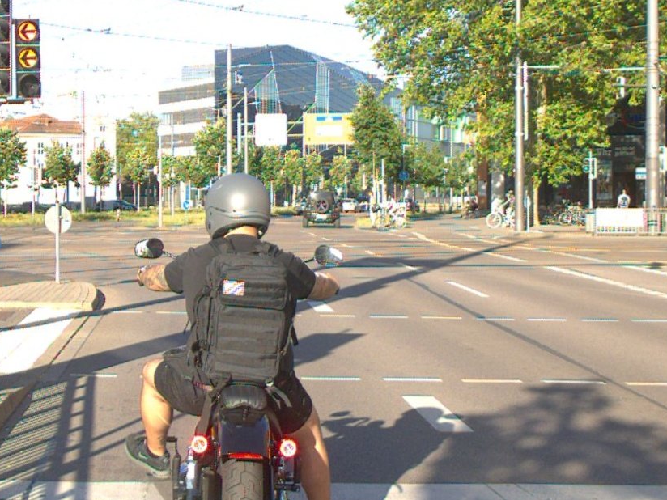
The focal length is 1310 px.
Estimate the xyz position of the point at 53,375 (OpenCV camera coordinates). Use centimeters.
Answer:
(-237, 101, 1095)

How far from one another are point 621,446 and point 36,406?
13.2 ft

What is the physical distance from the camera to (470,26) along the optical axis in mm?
63121

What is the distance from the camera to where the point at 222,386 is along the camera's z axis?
16.9 ft

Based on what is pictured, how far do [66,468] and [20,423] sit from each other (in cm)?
150

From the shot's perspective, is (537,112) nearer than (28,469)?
No

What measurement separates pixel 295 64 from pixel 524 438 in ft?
116

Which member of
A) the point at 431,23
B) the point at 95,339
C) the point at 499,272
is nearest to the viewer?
the point at 95,339

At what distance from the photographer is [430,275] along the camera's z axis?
25.2 metres

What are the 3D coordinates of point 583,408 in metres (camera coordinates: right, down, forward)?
(1.83, 1.11, 9.87)

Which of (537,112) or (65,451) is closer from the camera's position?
(65,451)

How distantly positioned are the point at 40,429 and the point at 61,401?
106cm

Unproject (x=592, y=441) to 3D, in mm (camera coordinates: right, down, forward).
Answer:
(1644, 1166, 8597)

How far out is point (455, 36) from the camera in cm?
6186

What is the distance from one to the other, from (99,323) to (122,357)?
129 inches

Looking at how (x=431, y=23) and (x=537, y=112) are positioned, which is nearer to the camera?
(x=431, y=23)

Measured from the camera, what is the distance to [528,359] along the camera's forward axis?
42.0 ft

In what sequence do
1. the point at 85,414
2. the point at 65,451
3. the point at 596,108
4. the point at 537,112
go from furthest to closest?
the point at 596,108
the point at 537,112
the point at 85,414
the point at 65,451

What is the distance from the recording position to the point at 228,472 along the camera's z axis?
181 inches

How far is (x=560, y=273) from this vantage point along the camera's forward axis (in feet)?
85.9

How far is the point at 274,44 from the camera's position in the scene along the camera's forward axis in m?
36.1

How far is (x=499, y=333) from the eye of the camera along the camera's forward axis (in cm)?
1526

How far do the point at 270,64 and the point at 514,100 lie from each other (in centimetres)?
2783
